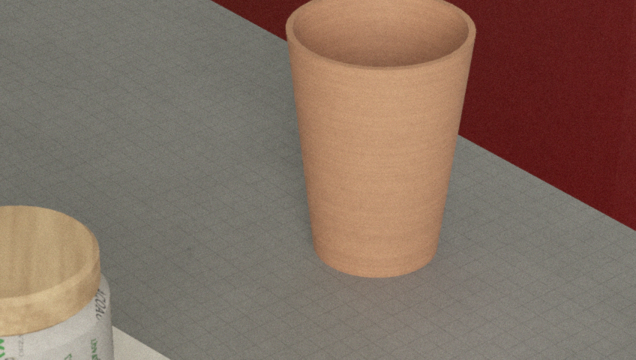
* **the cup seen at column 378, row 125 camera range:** 73.1 cm.
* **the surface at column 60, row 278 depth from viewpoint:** 58.2 cm.
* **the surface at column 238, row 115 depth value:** 91.1 cm.
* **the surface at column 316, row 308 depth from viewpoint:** 75.9 cm.
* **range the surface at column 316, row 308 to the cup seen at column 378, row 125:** 8.6 cm.
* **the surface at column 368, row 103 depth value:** 72.5 cm.
